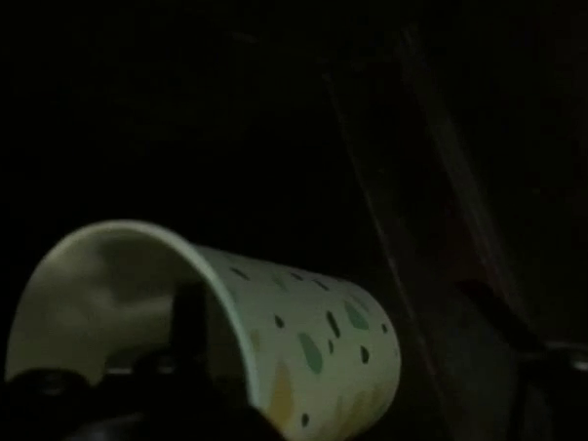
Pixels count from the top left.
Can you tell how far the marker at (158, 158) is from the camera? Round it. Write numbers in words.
Marker not visible.
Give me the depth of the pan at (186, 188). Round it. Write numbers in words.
No pan visible.
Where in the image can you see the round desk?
No round desk in view.
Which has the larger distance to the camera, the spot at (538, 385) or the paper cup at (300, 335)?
The paper cup at (300, 335).
